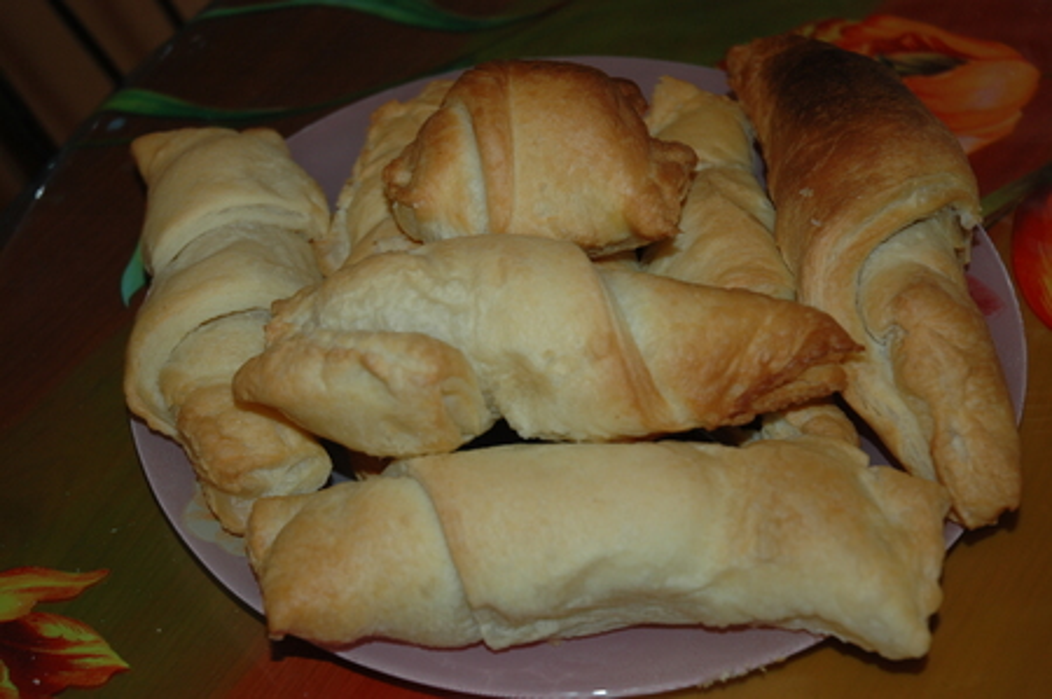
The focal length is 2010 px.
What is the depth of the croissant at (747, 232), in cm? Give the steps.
Edge pixels: (661, 76), (787, 436)
Physical span: about 10.6 cm
Span in pixels = sqrt((787 - 661)^2 + (436 - 76)^2) = 381 px
Depth = focal length * physical span / span in pixels = 2010 * 10.6 / 381 = 55.9 cm
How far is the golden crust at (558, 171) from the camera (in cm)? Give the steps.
Edge pixels: (386, 166), (688, 192)
Physical span: about 8.2 cm
Span in pixels = sqrt((688 - 386)^2 + (192 - 166)^2) = 303 px
Depth = focal length * physical span / span in pixels = 2010 * 8.2 / 303 = 54.4 cm
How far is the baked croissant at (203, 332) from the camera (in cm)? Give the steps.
Edge pixels: (223, 128), (228, 532)
Physical span: about 11.0 cm
Span in pixels = sqrt((228 - 223)^2 + (532 - 128)^2) = 404 px
Depth = focal length * physical span / span in pixels = 2010 * 11.0 / 404 = 54.7 cm
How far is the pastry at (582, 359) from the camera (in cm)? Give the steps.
Edge pixels: (233, 391), (853, 340)
Physical span: about 15.3 cm
Span in pixels = sqrt((853 - 233)^2 + (391 - 340)^2) = 622 px
Depth = focal length * physical span / span in pixels = 2010 * 15.3 / 622 = 49.4 cm
